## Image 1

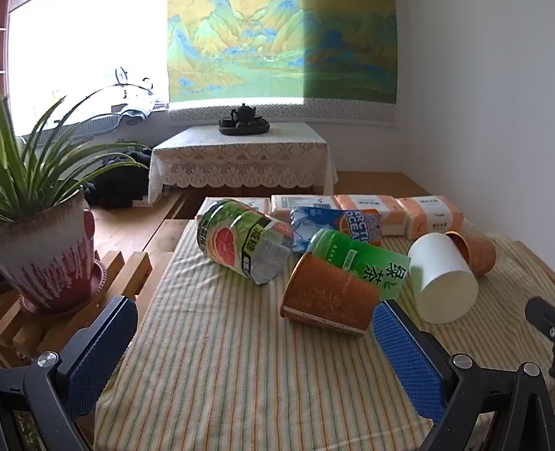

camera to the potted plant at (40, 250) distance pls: 0.23m
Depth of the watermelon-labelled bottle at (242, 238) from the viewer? 0.32m
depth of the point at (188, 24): 1.37m
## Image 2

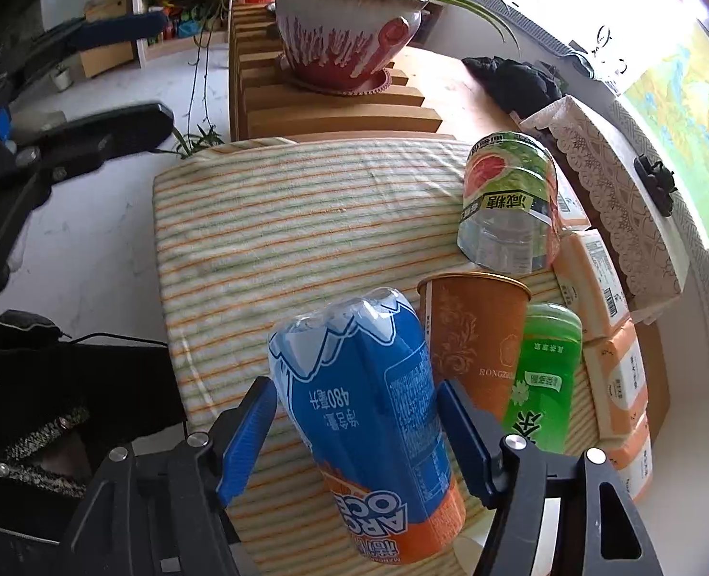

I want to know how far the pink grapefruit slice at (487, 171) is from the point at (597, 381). 0.23m
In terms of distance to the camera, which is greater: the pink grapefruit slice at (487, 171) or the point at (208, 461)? The pink grapefruit slice at (487, 171)
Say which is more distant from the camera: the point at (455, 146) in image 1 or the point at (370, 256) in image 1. The point at (455, 146) in image 1
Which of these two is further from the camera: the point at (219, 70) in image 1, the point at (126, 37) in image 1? The point at (126, 37) in image 1
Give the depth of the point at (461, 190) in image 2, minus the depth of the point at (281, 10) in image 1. -1.10m
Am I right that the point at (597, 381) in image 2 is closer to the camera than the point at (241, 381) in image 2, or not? No
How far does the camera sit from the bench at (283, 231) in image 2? 0.20m
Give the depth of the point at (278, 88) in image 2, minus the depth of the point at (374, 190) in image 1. -1.27m
